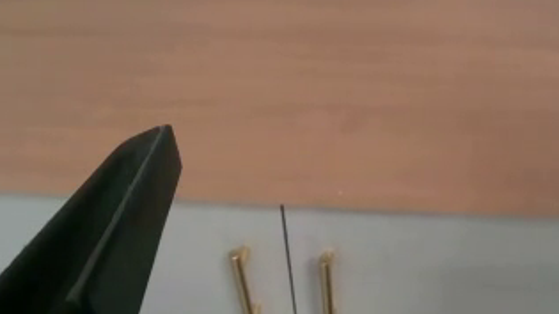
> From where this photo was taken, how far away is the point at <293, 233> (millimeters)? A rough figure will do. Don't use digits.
Five hundred four millimetres
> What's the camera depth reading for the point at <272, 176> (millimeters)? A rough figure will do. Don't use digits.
Four hundred seventy-eight millimetres
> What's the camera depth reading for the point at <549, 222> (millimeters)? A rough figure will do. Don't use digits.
Four hundred forty-seven millimetres
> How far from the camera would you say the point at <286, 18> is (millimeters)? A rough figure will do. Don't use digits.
Six hundred ninety-one millimetres
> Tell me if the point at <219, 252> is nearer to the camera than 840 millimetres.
Yes
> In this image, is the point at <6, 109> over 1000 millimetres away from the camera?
No
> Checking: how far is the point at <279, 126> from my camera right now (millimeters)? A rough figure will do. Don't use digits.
Five hundred twenty-eight millimetres
